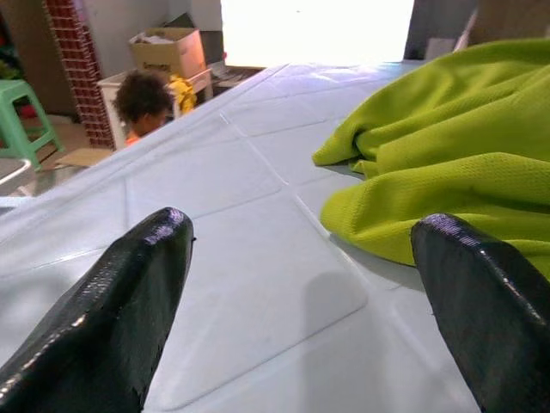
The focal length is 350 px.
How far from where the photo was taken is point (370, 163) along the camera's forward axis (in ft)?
0.81

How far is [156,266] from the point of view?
0.07m

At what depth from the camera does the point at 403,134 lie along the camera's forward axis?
0.24m

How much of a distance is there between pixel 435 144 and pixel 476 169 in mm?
35

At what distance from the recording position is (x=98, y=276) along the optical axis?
0.07m

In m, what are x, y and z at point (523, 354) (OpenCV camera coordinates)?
(0.044, 0.027, 0.061)

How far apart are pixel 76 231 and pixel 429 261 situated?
193 millimetres

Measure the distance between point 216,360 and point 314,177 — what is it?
16.0 cm

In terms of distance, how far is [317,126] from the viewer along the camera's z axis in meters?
0.36

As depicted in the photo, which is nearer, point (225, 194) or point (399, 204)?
point (399, 204)

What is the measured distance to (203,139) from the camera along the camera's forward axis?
328 mm

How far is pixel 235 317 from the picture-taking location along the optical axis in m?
0.15

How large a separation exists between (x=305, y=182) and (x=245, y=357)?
146mm

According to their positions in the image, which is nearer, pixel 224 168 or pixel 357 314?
pixel 357 314

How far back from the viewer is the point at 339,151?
0.27 metres

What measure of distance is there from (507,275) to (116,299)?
7.2 cm

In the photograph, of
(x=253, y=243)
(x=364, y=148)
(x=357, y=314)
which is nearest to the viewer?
(x=357, y=314)

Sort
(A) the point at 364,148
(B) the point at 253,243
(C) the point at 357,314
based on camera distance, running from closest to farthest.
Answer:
(C) the point at 357,314
(B) the point at 253,243
(A) the point at 364,148

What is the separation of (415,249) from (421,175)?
0.253 ft

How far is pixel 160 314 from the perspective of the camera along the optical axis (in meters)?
0.08

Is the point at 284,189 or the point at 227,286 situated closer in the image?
the point at 227,286

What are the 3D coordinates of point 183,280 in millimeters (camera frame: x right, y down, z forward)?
(-26, 22, 100)

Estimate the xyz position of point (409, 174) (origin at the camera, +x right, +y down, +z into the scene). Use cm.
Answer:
(6.9, -1.5, 17.8)
